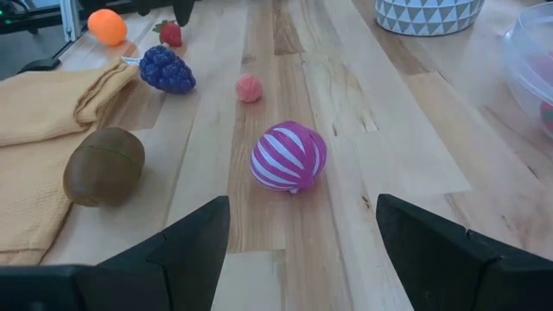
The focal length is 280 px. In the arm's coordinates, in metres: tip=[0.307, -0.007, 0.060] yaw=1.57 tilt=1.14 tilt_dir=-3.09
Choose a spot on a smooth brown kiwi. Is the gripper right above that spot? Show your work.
Smooth brown kiwi: pixel (104, 166)
Where the gripper would land: (309, 283)
Gap right in the picture ≈ -0.142 m
Gap up in the picture ≈ 0.073 m
Picture right, in the arm's axes = (cos(yaw), sin(yaw)) = (cos(1.57), sin(1.57)) = (0.001, 1.000)
Picture up, in the arm's axes = (-sin(yaw), cos(yaw)) = (-1.000, 0.001)
Move = gap right * picture right + gap up * picture up = -0.142 * (0.001, 1.000) + 0.073 * (-1.000, 0.001) = (-0.073, -0.142) m
Goal = tip + move = (0.307, -0.007) + (-0.073, -0.142) = (0.234, -0.149) m
Length of the move = sqrt((-0.073)^2 + (-0.142)^2) = 0.160 m
Lined up (within 0.02 m)? 0.160 >= 0.02, so no
